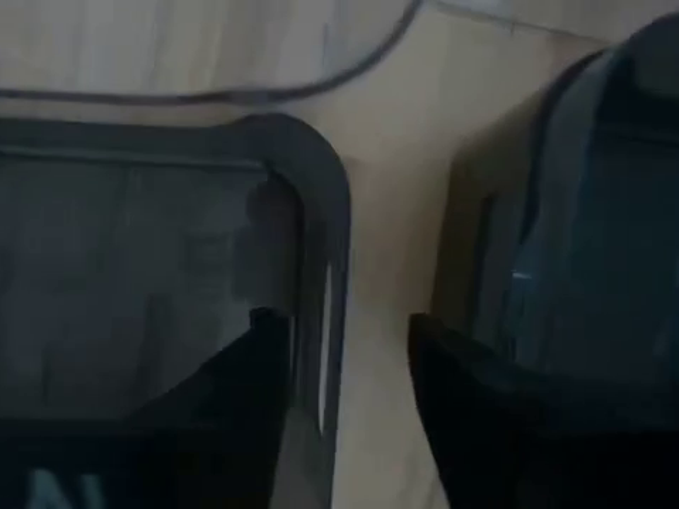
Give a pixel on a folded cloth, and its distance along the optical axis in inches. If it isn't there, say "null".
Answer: null
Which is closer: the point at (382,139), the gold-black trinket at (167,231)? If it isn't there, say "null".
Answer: null
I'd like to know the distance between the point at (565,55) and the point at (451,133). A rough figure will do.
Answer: 2 inches
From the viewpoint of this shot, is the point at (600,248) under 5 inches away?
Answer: no
